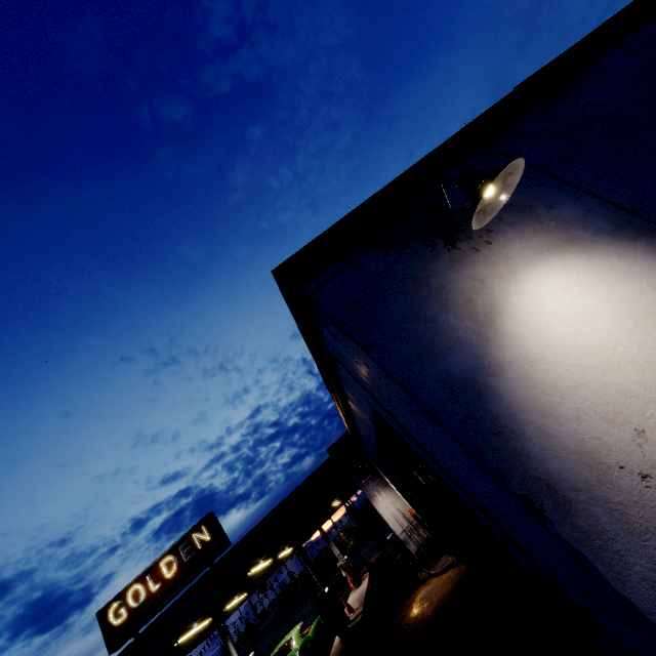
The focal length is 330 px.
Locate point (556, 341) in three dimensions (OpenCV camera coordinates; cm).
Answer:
(146, 9, 210)

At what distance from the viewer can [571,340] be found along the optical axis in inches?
82.1

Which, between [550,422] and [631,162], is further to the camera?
[631,162]

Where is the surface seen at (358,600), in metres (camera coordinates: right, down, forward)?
(1.44, 12.98, 15.64)

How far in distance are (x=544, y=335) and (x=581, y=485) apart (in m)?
0.88

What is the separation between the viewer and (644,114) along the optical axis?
2910 millimetres

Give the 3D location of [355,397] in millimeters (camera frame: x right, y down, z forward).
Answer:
(339, 863, 4090)

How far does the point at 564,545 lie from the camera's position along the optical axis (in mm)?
1647

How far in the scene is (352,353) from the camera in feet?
8.52

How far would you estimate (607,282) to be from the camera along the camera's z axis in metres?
2.23

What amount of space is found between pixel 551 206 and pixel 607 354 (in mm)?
1260

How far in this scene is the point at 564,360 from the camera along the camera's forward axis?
6.68 feet

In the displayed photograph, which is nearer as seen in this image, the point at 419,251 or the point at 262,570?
the point at 419,251

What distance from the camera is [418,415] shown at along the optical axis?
223 centimetres

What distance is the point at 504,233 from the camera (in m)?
2.54

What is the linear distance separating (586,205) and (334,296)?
2.09 metres

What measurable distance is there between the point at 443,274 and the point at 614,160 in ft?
5.99

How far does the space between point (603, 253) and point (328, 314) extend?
6.58ft

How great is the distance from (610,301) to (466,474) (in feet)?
4.88

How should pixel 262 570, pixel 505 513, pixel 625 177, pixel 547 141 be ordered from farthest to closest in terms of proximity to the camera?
pixel 262 570 > pixel 547 141 > pixel 625 177 > pixel 505 513

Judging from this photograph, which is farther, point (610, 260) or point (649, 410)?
point (610, 260)

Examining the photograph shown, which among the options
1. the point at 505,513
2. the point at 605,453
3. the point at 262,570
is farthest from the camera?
the point at 262,570

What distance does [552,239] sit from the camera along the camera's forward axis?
2.45m
